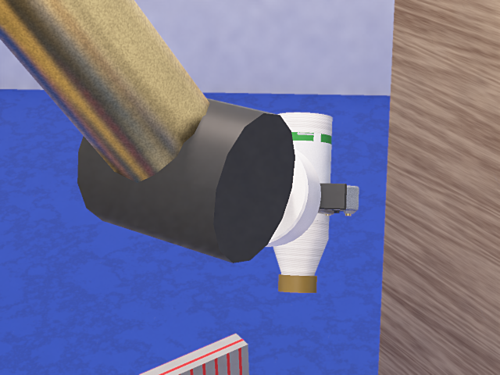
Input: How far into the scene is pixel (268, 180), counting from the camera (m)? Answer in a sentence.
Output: I'd say 0.47m.
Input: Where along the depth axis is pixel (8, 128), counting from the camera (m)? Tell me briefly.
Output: Approximately 3.63m.
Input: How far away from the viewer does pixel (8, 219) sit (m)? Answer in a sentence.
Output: It's about 3.04m away.
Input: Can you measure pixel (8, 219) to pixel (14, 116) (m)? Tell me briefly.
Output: Around 0.80m.
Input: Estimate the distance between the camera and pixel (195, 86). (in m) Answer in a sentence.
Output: It's about 0.46m away.
